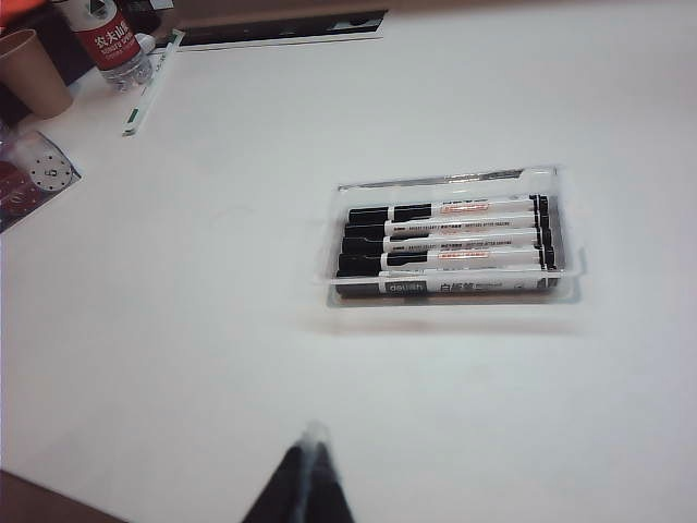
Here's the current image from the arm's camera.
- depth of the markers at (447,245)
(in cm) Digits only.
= 34.3
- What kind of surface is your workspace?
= A plain white tabletop
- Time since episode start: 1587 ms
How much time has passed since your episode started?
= 1587 ms
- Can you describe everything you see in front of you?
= I see a clear plastic tray holding a row of black and white markers on a white surface. In the upper left there is a bottle with a red label, a brown paper cup, a thin white packet and part of a dark red item with white patterns. A dark pointed tip, probably part of my gripper, shows at the bottom edge.
